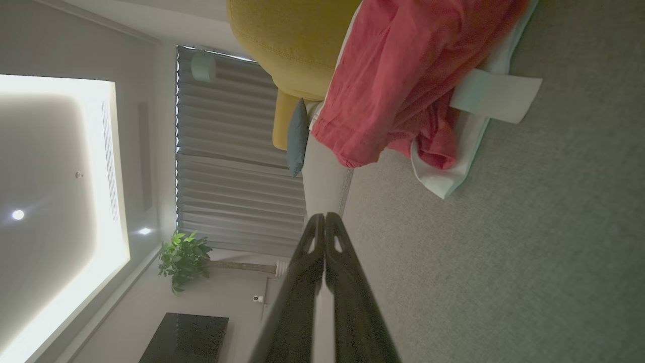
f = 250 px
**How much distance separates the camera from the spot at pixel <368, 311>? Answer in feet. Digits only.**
0.2

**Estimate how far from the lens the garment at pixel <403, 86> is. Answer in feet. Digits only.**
0.4

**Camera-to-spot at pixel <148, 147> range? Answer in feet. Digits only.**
11.4

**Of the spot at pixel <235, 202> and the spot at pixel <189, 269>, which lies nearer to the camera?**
spot at pixel <189, 269>

